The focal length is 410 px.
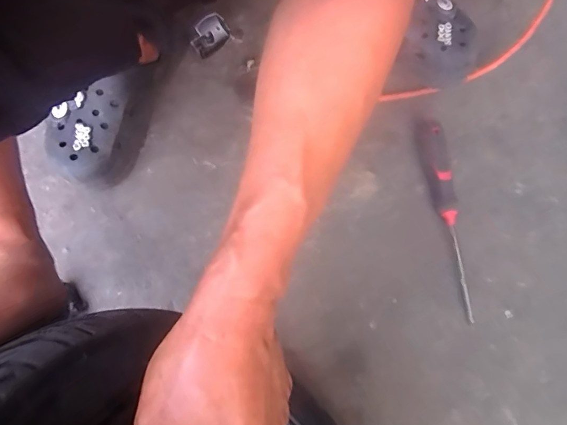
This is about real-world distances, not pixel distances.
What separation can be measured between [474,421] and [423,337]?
91 millimetres

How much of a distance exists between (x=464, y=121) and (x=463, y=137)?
0.067ft

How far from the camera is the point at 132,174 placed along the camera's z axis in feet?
1.64

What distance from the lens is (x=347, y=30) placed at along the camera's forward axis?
208 millimetres

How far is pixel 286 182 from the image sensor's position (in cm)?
21.4

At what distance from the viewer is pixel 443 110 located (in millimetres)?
485

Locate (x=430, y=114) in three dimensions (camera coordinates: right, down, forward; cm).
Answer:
(18.2, -12.2, 48.4)

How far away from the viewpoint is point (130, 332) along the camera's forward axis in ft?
0.81

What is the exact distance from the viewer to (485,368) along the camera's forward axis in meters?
0.43

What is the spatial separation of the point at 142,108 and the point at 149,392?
1.318 feet

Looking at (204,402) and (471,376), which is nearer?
(204,402)

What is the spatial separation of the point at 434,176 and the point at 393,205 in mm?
57

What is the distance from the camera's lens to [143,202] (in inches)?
19.49

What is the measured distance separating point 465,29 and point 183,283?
445mm

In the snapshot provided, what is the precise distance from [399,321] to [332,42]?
33.2 cm

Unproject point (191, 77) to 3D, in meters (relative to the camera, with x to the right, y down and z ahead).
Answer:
(-0.118, -0.176, 0.519)

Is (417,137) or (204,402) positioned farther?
(417,137)

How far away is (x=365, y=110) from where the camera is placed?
22.5 cm

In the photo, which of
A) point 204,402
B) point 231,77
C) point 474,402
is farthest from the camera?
point 231,77

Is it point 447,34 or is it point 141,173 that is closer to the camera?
point 447,34

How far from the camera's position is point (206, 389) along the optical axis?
0.642 ft

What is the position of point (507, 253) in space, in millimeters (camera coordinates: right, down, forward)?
(254, 45, 451)

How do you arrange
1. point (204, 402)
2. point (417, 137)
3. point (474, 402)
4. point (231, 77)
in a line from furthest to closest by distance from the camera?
1. point (231, 77)
2. point (417, 137)
3. point (474, 402)
4. point (204, 402)
